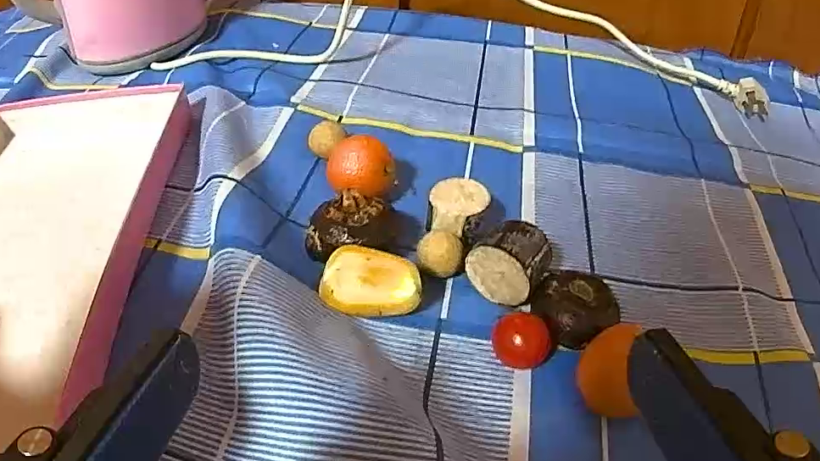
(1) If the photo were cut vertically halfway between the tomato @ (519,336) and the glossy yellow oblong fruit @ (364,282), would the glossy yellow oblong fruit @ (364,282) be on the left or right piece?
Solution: Left.
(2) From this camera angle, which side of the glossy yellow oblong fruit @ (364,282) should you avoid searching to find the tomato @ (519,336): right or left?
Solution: Left.
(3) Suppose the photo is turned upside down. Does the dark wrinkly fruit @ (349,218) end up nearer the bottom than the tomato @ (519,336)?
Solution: Yes.
